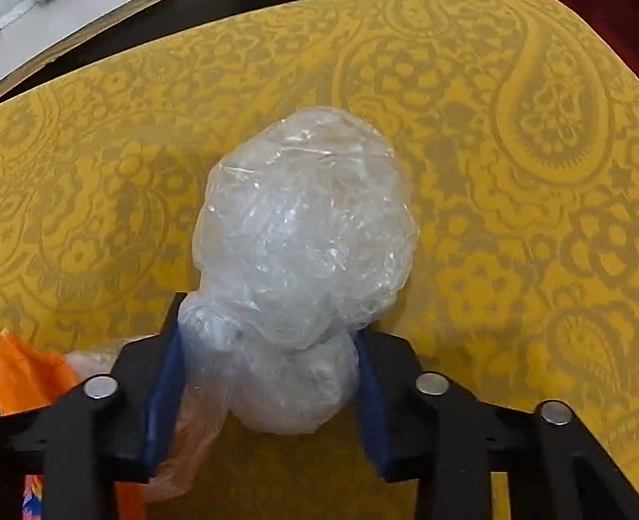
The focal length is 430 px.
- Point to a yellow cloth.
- (577,219)
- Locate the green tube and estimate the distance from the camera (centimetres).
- not in frame
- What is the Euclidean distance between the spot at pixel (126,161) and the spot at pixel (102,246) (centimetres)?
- 4.3 cm
